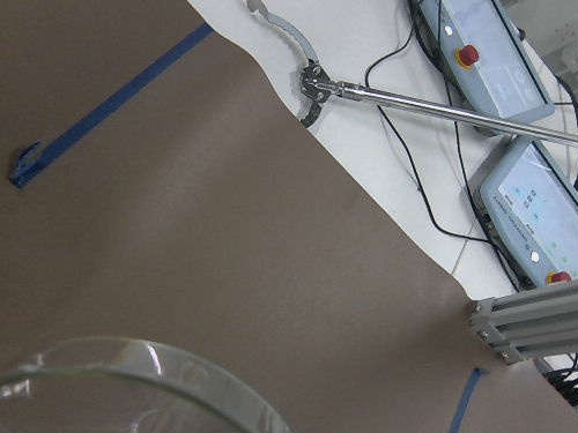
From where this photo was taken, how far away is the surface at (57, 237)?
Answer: approx. 342 millimeters
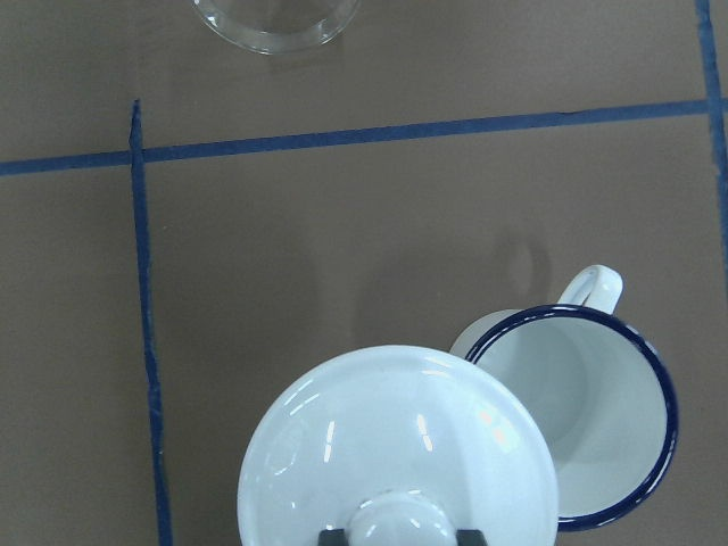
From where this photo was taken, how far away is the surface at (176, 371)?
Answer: approx. 369 millimeters
